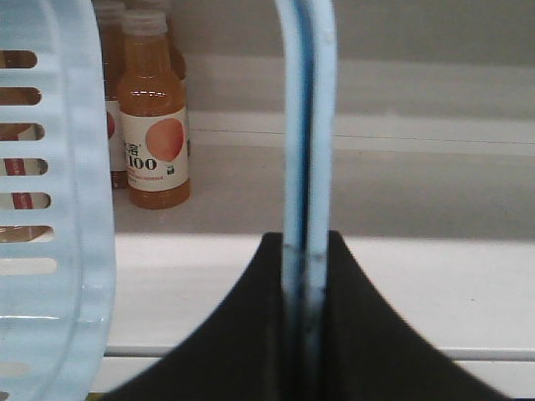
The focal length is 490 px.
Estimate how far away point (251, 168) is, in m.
0.619
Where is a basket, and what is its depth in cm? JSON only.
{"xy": [59, 184], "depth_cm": 24.8}
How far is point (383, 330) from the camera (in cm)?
7.9
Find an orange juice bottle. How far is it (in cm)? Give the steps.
Location: (153, 116)
Opposite edges: (145, 10), (159, 208)
Span in pixels = sqrt((159 - 145)**2 + (208 - 10)**2) = 198 px
Actual span ~ 20.6 cm
Distance = focal length * actual span / span in pixels = 490 * 20.6 / 198 = 51.0 cm
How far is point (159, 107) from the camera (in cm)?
49.3
